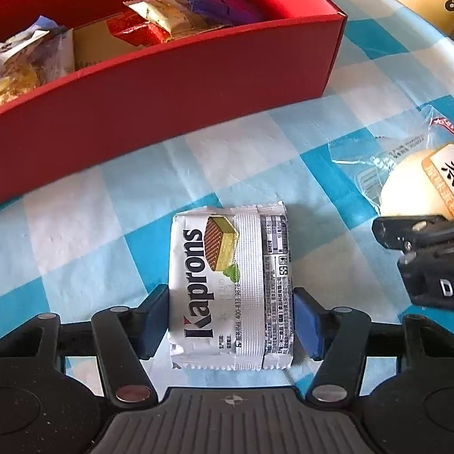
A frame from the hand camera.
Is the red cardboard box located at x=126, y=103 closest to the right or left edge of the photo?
left

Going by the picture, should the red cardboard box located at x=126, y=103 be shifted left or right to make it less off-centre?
right

